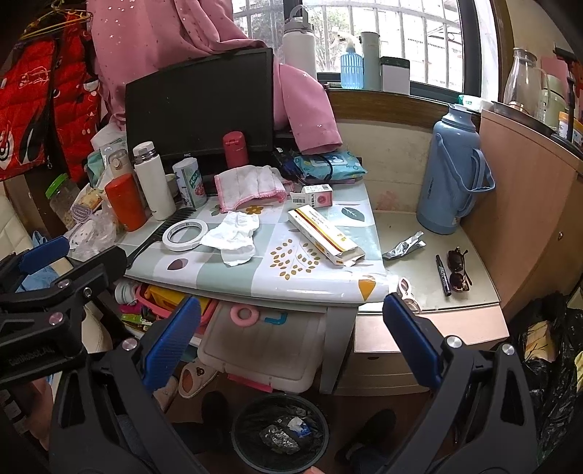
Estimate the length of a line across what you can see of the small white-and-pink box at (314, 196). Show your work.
Physical span ≈ 9.2 cm
Endpoints: (290, 196), (332, 196)
Span in the image = 332 − 290 = 42 px
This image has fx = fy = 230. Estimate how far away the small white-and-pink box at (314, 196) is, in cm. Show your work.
Depth = focal length × physical span ÷ span in the image = 230 × 9.2 ÷ 42 = 50.4 cm
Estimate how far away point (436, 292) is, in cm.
43.3
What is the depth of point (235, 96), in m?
0.505
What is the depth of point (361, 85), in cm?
56.2
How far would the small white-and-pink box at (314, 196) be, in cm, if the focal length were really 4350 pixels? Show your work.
Depth = focal length × physical span ÷ span in the image = 4350 × 9.2 ÷ 42 = 952.9 cm
